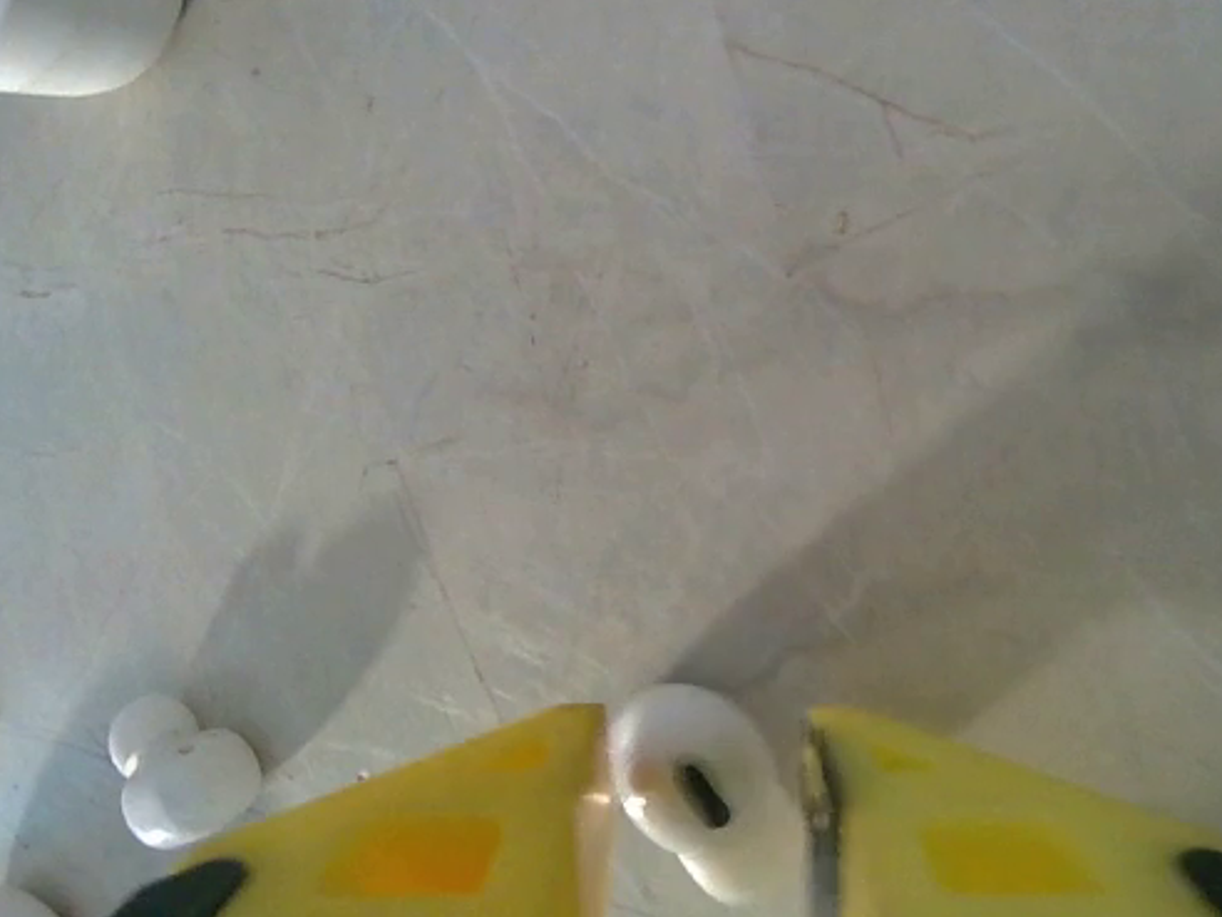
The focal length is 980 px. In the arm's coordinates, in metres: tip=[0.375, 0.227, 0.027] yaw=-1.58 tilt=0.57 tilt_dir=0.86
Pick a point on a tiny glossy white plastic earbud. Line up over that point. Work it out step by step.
Tiny glossy white plastic earbud: at (721, 813)
Going straight down, the gripper lands at: (760, 704)
Gap right in the image ≈ -0.002 m
Gap up in the image ≈ -0.010 m
Image right, in the arm's axes = (cos(yaw), sin(yaw)) = (cos(-1.58), sin(-1.58)) = (-0.009, -1.000)
Image up, in the arm's axes = (-sin(yaw), cos(yaw)) = (1.000, -0.009)
Move = gap right * image right + gap up * image up = -0.002 * (-0.009, -1.000) + (-0.010) * (1.000, -0.009) = (-0.010, 0.002) m
Target = tip + move = (0.375, 0.227) + (-0.010, 0.002) = (0.365, 0.229) m
Length of the move = sqrt((-0.010)^2 + 0.002^2) = 0.010 m
Already lined up (within 0.02 m)? 0.010 < 0.02, so yes
